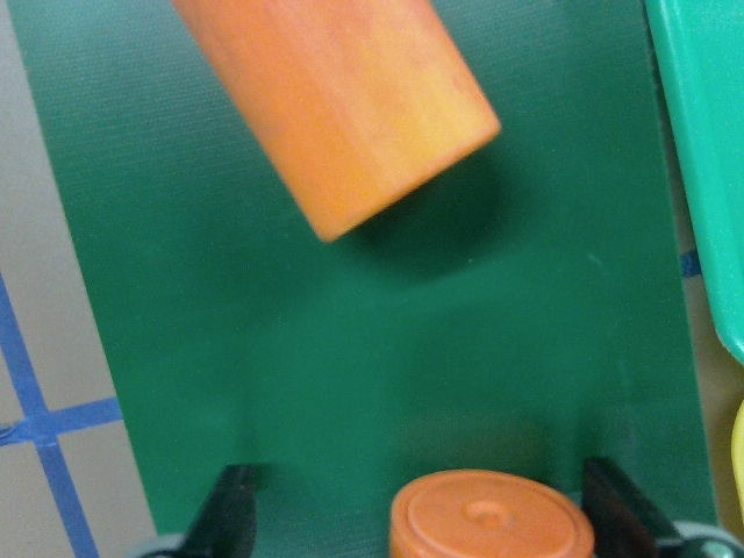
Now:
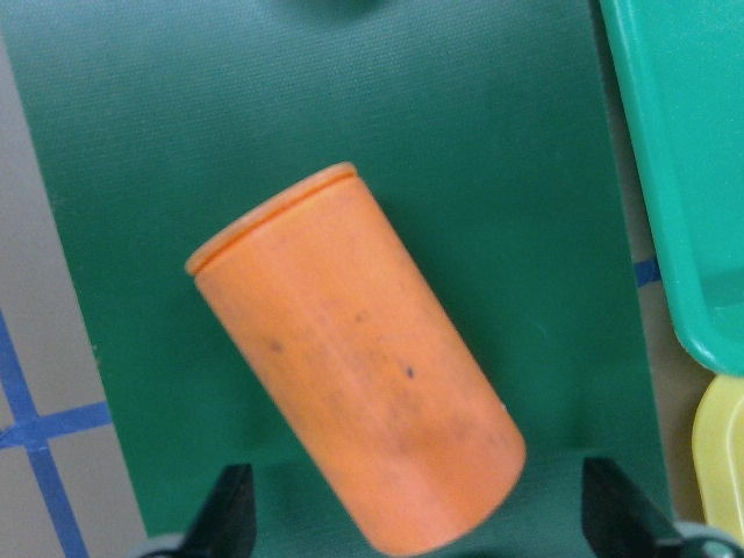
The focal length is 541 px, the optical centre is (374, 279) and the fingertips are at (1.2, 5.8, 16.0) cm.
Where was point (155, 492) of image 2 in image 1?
[163, 491]
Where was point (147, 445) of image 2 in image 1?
[156, 443]
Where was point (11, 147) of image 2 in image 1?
[20, 133]
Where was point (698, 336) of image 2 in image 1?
[741, 333]
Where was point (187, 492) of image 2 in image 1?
[192, 491]
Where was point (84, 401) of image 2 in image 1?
[94, 397]
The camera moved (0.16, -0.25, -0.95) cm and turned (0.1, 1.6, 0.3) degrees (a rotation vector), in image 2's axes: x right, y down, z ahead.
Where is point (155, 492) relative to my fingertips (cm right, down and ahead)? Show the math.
Same point in image 1: (163, 491)
Lens distortion: small
Without the rotation = (163, 491) rotated by (-0.1, -1.6, -0.3) degrees = (146, 496)
Disparity in x = 146 - 155 = -9 px, too small to triangulate
Depth by eye ~ 15.2 cm
Right of the camera = (x - centre x) * depth / focal length = (155 - 374) * 15.2 / 541 = -6.2 cm
Down from the camera = (y - centre y) * depth / focal length = (492 - 279) * 15.2 / 541 = 6.0 cm
From the fingertips = (right, down, depth) - fingertips = (-6.2, 6.0, 15.2) - (1.2, 5.8, 16.0) = (-7.4, 0.2, -0.8) cm
Is that point where the fingertips would close? no
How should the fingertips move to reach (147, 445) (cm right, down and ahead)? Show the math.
Same point in image 1: (156, 443)
Lens distortion: small, but there's too little parallax to triangulate reliably
Depth by eye ~ 15.1 cm
Right of the camera = (x - centre x) * depth / focal length = (147 - 374) * 15.1 / 541 = -6.3 cm
Down from the camera = (y - centre y) * depth / focal length = (445 - 279) * 15.1 / 541 = 4.6 cm
From the fingertips = (right, down, depth) - fingertips = (-6.3, 4.6, 15.1) - (1.2, 5.8, 16.0) = (-7.5, -1.2, -0.9) cm
Is that point where the fingertips would close? no
